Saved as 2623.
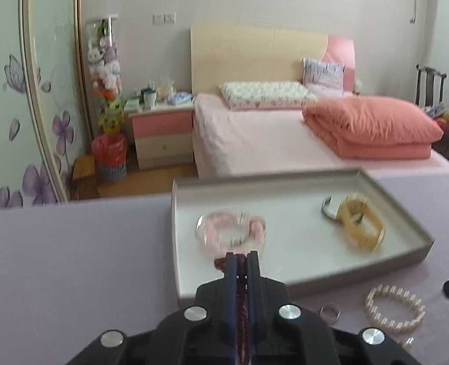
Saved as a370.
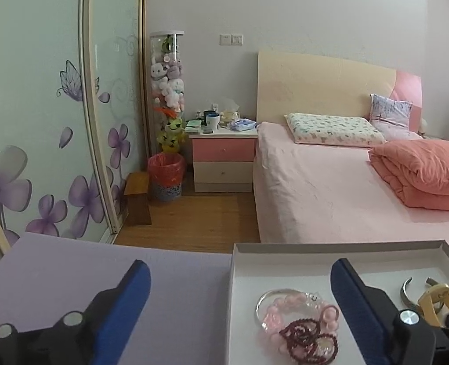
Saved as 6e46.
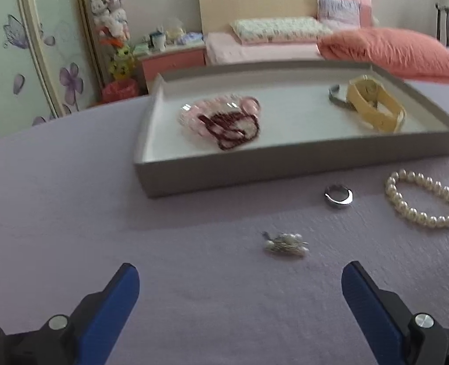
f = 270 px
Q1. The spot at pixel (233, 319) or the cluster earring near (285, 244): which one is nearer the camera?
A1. The spot at pixel (233, 319).

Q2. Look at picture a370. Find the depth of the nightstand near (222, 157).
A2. Its depth is about 1.88 m.

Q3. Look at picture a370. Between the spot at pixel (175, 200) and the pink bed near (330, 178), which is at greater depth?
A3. the spot at pixel (175, 200)

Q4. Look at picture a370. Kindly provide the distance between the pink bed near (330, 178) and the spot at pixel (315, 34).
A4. Roughly 1.28 m in a straight line.

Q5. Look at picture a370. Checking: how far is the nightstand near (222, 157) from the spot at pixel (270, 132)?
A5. Approximately 0.38 m.

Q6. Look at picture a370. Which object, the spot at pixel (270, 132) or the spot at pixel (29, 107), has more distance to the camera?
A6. The spot at pixel (270, 132) is farther.

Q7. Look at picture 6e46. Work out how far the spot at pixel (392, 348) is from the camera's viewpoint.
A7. Around 0.06 m.

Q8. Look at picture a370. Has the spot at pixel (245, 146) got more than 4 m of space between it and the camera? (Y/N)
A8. N

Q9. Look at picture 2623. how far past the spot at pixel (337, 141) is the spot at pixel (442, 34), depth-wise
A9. Estimated 0.62 m.

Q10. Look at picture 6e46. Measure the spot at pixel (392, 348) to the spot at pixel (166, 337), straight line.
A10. It comes to 0.12 m.

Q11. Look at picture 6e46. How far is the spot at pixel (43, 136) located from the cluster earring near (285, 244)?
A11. It's about 0.37 m.

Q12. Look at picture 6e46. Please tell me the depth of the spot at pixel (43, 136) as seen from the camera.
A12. About 0.33 m.

